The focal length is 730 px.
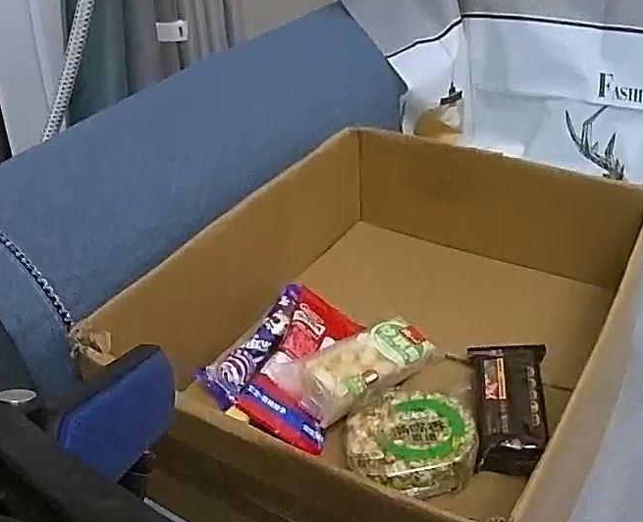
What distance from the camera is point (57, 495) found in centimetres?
7.4

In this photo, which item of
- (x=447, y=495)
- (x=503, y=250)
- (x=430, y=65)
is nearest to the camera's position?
(x=447, y=495)

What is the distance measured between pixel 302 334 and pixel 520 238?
21.3cm

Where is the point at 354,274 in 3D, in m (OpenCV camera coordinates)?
(0.028, 0.011, 0.631)

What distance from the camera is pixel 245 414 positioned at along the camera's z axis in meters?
0.459

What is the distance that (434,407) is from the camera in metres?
0.457

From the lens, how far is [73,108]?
108.7 centimetres

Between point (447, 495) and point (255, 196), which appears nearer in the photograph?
point (447, 495)

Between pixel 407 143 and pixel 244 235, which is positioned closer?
pixel 244 235

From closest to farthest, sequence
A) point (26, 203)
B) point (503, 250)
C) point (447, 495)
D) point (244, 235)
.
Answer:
point (447, 495) → point (26, 203) → point (244, 235) → point (503, 250)

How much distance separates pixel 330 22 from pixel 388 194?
0.269 metres

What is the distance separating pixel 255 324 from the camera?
58.6cm

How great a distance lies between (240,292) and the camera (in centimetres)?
56.1

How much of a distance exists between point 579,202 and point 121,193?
0.352 metres

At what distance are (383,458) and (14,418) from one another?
356 millimetres

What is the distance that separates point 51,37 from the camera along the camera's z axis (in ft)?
3.917

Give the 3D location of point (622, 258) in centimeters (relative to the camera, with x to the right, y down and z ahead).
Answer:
(24.1, 0.1, 55.7)

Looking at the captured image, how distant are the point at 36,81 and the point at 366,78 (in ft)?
2.466

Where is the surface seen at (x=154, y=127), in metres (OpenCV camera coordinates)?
(-0.140, -0.108, 0.593)

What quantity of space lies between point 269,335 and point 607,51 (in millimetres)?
509

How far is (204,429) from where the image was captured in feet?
1.230

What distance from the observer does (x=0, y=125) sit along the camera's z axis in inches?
49.46
